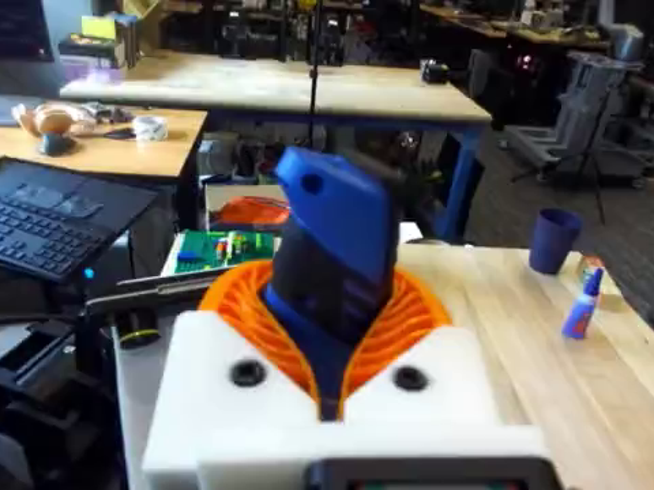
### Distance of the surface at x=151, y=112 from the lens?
187 centimetres

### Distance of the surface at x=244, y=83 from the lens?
237 centimetres

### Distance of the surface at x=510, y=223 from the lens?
307 centimetres

